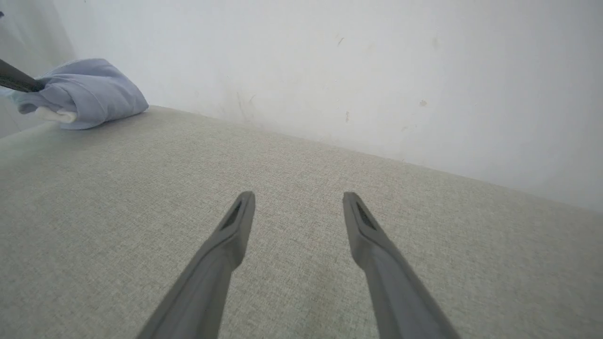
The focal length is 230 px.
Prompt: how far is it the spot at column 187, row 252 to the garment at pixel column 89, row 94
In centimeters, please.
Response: They're about 33.6 centimeters apart.

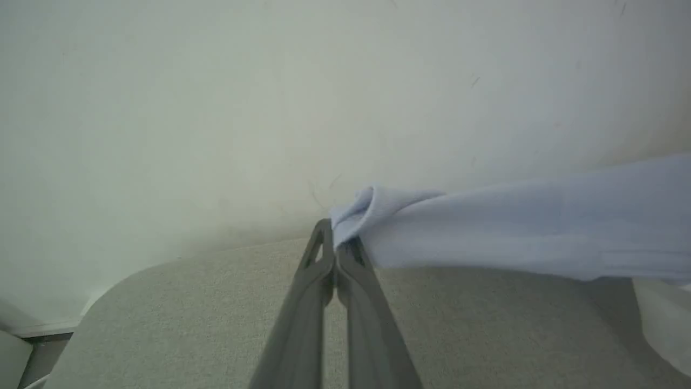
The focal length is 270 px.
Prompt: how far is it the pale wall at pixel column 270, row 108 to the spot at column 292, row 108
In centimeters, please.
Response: They're about 2.9 centimeters apart.

